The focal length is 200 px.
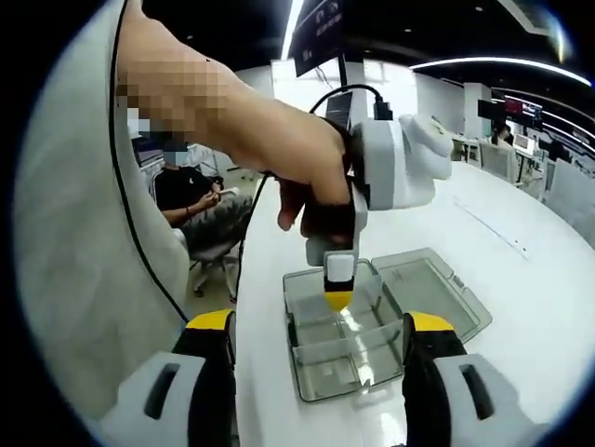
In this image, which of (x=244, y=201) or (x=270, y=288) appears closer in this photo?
(x=270, y=288)

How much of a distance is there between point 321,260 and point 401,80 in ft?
17.478

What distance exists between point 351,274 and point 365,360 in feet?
0.389

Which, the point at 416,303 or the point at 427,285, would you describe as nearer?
the point at 416,303

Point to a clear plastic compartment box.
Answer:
(349, 349)

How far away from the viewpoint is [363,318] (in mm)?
227

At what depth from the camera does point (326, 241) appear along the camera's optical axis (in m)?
0.151

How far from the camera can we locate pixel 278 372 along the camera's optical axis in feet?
0.570

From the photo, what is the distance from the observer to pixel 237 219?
3.368ft

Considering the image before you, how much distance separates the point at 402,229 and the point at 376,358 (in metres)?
0.280

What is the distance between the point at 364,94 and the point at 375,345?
4852 mm

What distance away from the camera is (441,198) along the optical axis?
49.8cm

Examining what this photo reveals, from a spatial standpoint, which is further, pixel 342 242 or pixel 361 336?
pixel 361 336

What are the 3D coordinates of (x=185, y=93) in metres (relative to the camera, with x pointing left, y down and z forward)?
(0.076, -0.080, 0.078)

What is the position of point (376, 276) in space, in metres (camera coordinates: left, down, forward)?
(-0.081, 0.063, 0.237)

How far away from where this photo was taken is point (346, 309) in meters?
0.243

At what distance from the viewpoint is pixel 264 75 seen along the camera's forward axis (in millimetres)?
3239

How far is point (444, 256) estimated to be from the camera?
298 mm
